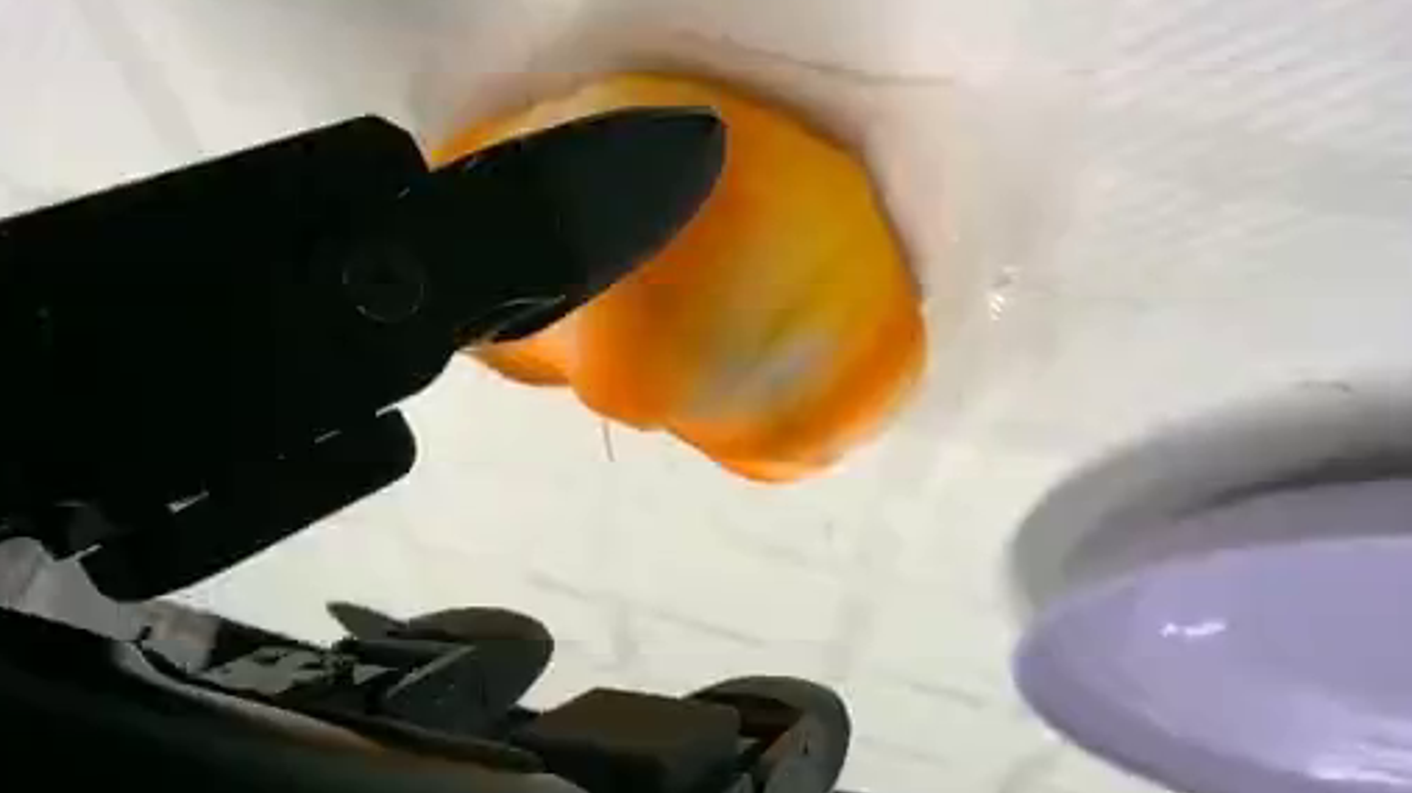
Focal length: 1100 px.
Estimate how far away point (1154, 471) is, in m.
0.239
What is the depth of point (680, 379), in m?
0.183
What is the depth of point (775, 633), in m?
0.394
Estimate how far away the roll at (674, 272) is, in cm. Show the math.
Real size ~ 5.9 cm
Edge pixels: (612, 419), (753, 89)
Size in the image = sqrt((753 - 612)**2 + (419 - 89)**2) = 359 px
Depth = focal length * real size / size in the image = 1100 * 5.9 / 359 = 18.1 cm
